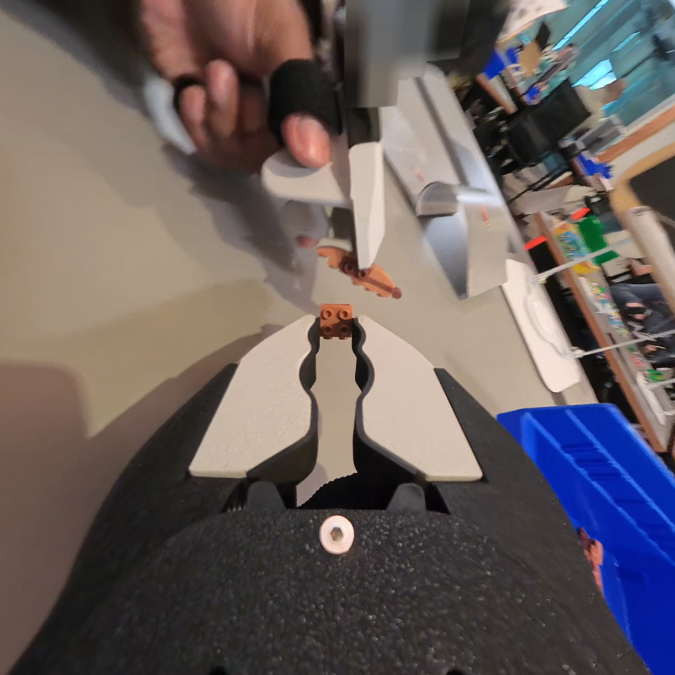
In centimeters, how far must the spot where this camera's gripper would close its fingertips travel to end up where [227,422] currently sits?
8.1

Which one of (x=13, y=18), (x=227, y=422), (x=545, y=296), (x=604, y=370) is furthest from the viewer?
(x=604, y=370)

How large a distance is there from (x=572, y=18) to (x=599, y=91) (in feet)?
8.604

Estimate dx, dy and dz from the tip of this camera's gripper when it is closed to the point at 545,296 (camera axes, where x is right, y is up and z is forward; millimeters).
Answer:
(402, 70, 401)

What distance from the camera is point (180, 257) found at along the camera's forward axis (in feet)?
0.556

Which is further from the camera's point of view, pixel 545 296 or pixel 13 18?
pixel 545 296

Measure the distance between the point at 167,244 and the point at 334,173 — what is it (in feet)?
0.349

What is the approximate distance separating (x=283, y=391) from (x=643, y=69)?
7747mm

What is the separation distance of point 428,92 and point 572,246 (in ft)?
4.318

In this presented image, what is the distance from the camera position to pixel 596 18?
4437mm

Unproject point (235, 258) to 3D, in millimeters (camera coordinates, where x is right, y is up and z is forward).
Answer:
(-69, 53, 191)

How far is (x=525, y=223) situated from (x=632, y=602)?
480.8 cm

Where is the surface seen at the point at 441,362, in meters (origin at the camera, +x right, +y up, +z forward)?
(0.105, -0.025, 0.284)

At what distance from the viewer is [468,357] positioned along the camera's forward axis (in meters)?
0.316

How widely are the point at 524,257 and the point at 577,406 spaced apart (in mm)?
460

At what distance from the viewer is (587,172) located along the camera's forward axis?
10.955 feet

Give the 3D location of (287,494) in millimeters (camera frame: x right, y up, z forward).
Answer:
(-27, -85, 152)

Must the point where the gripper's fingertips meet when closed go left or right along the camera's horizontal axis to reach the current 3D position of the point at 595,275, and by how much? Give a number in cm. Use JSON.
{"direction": "right", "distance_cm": 153.8}

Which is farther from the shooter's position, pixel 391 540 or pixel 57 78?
pixel 57 78

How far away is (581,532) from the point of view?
0.996 feet

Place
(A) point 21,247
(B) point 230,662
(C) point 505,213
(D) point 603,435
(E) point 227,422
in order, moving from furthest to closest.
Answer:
(C) point 505,213 > (D) point 603,435 > (A) point 21,247 > (E) point 227,422 > (B) point 230,662

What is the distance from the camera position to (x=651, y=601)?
11.76 inches

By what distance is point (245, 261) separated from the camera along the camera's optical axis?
0.195 metres

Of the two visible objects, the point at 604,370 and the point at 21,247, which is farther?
the point at 604,370

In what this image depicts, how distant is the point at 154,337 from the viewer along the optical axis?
0.481 feet

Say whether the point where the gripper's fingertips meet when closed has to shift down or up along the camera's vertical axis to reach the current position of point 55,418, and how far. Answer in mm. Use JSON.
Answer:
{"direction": "down", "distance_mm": 42}

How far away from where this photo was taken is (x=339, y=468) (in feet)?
0.591
